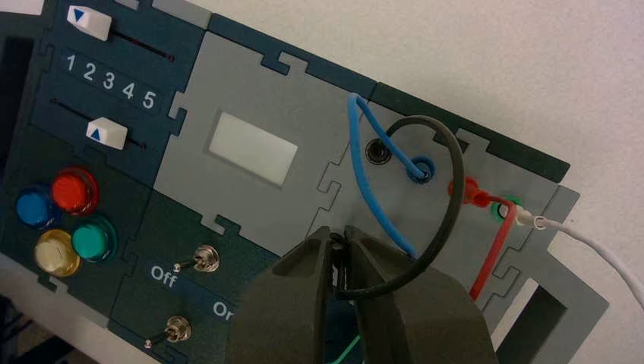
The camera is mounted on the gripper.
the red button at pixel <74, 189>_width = 0.027 m
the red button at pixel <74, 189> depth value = 0.200 m
